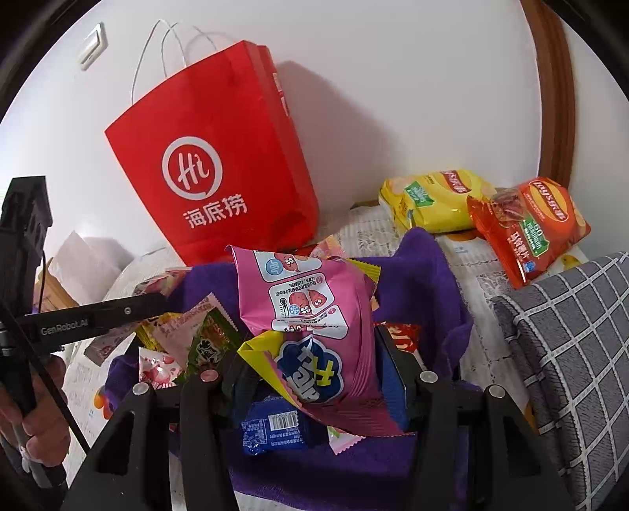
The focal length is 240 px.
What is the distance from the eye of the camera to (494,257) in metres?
0.23

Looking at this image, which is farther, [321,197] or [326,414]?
[321,197]

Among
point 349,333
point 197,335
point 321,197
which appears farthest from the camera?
point 321,197

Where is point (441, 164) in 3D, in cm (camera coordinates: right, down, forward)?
(20.3, -16.9, 33.8)

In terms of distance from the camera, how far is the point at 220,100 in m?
0.19

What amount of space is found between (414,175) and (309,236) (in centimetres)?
16.6

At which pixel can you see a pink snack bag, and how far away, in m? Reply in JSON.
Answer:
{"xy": [314, 326], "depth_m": 0.100}

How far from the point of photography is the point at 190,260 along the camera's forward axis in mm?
345

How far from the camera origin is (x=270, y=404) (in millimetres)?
152

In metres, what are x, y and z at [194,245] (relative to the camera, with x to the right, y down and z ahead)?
(-0.185, -0.032, 0.321)

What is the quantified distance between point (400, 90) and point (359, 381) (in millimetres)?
361

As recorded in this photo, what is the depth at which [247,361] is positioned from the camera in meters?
0.09

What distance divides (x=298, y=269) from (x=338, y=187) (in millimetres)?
297

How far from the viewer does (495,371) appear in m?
0.14

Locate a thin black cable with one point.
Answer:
(51, 386)

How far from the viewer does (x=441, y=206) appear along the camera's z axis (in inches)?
9.89

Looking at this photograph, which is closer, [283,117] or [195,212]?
[283,117]

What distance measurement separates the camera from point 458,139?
0.999 ft

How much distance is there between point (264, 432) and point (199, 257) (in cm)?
27.9
